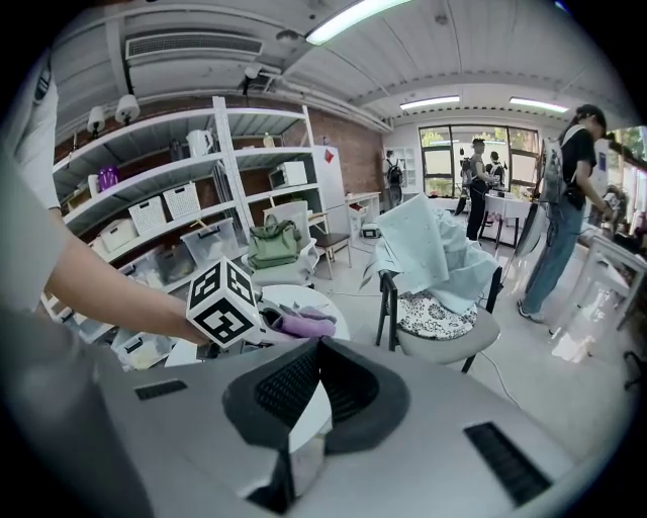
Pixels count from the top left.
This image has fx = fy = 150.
Between the spot at (369, 199) and the spot at (292, 203), what's closest to the camera?
A) the spot at (292, 203) B) the spot at (369, 199)
Answer: A
Let me know the depth of the spot at (399, 166).
A) 2 feet B) 21 feet C) 10 feet D) 5 feet
Answer: C
Depth-wise, how much farther is the spot at (405, 136) than the spot at (229, 170)?
A) 8 feet B) 4 feet
Answer: A
What depth would a depth sensor at the camera report for the spot at (413, 174)?
A) 12 feet B) 6 feet
Answer: A
How far apart, point to point, are the spot at (399, 166) and the spot at (369, 199)?
A) 3 feet B) 5 feet C) 9 feet
Answer: B
In the actual world, the spot at (292, 203) is how far from the spot at (413, 174)?
A) 27 feet B) 14 feet
Answer: B
